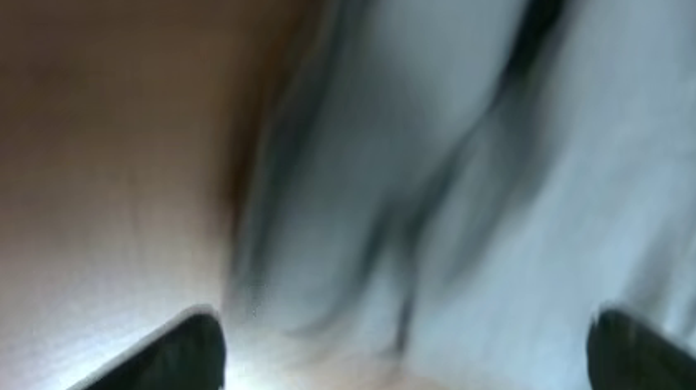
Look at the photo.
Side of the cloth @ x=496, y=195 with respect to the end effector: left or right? right
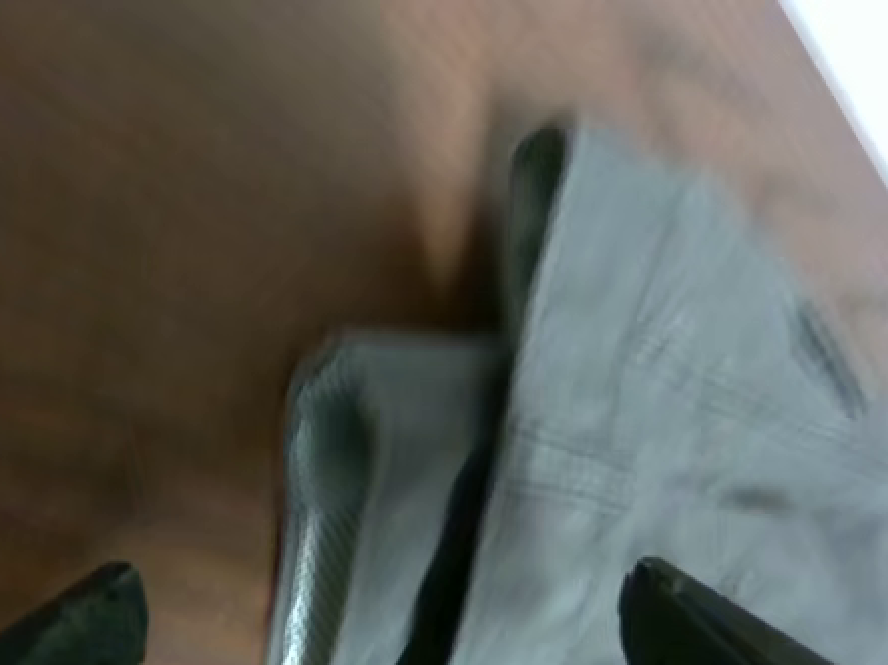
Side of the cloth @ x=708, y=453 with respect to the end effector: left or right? right
